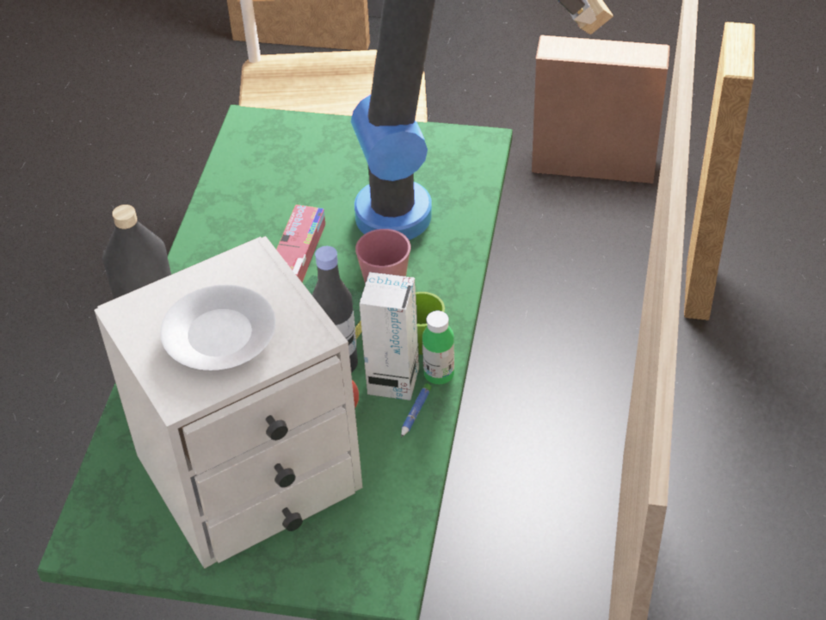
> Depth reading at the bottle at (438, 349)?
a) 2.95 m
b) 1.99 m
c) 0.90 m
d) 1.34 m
b)
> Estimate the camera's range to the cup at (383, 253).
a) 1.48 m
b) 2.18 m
b)
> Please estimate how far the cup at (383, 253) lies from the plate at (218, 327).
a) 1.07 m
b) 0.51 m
b)
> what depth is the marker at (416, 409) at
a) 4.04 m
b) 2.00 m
b)
